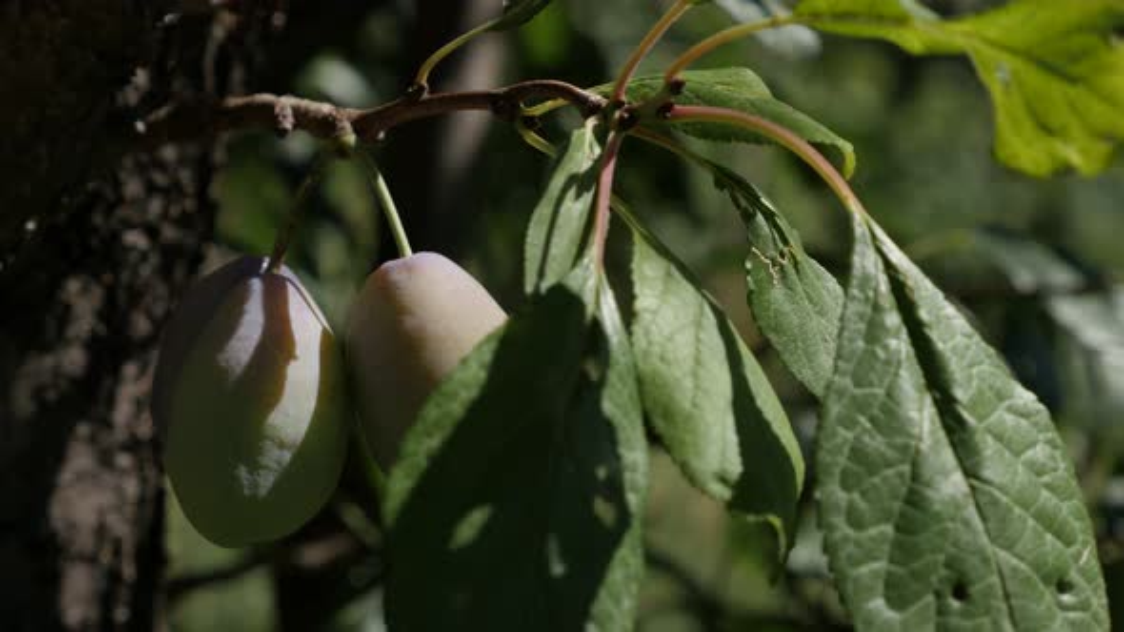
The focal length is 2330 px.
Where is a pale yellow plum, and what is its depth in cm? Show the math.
Pixel: (252, 406)
Opposite edges: (244, 257), (256, 539)
Size in pixels = √((256 - 244)² + (539 - 257)²) = 282 px
Physical size ≈ 4.3 cm
Depth = focal length · physical size / size in pixels = 2330 · 4.3 / 282 = 35.5 cm
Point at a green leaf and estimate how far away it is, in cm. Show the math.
Pixel: (709, 395)
Opposite edges: (633, 246), (789, 543)
Size in pixels = √((789 - 633)² + (543 - 246)²) = 335 px
Physical size ≈ 4.9 cm
Depth = focal length · physical size / size in pixels = 2330 · 4.9 / 335 = 34.1 cm
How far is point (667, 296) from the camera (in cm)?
34.6
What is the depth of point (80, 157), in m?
0.405
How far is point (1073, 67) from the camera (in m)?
0.351
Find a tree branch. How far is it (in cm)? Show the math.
Pixel: (343, 118)
Opposite edges: (138, 126), (599, 96)
Size in pixels = √((599 - 138)² + (126 - 96)²) = 462 px
Physical size ≈ 7.7 cm
Depth = focal length · physical size / size in pixels = 2330 · 7.7 / 462 = 38.8 cm
